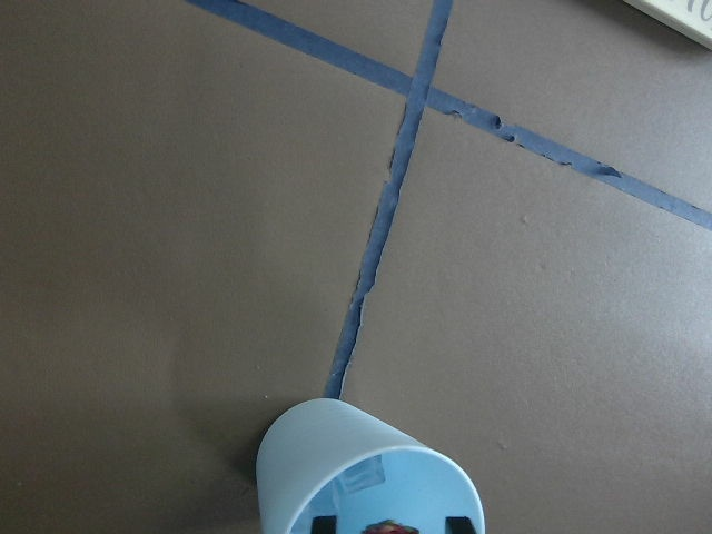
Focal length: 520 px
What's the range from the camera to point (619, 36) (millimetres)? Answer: Somewhere near 290 millimetres.
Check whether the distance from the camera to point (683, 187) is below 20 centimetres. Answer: no
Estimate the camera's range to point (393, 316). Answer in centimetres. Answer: Somewhere near 25.6 centimetres.
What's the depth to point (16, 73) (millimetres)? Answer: Somewhere near 192 millimetres.
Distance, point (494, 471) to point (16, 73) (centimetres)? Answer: 29.0 centimetres or so.
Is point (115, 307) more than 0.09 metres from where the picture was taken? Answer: yes
